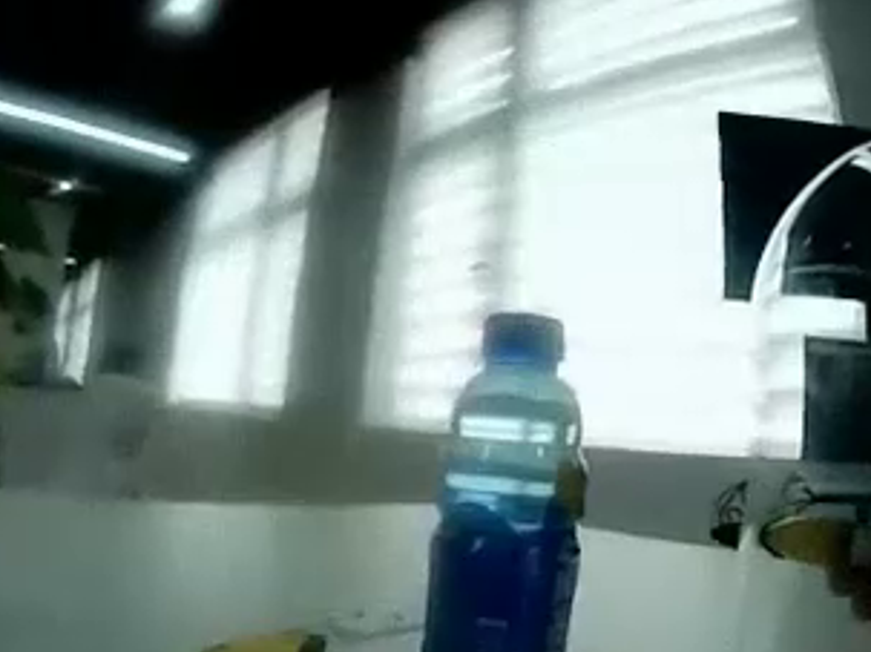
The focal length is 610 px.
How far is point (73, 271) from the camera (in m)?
4.718
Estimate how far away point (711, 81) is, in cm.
157.0
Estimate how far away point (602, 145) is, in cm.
183.3
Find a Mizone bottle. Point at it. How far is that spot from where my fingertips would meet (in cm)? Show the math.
Where the fingertips would meet: pixel (445, 623), depth: about 12.4 cm
Mizone bottle: pixel (501, 541), depth: about 25.6 cm
Forward = object depth - fingertip depth = 25.6 - 12.4 = 13.2 cm
Right of the fingertips: about 2.2 cm
Down from the fingertips: about 1.5 cm
Straight-line distance = sqrt(forward^2 + right^2 + down^2) = sqrt(13.2^2 + 2.2^2 + 1.5^2) = 13.5 cm
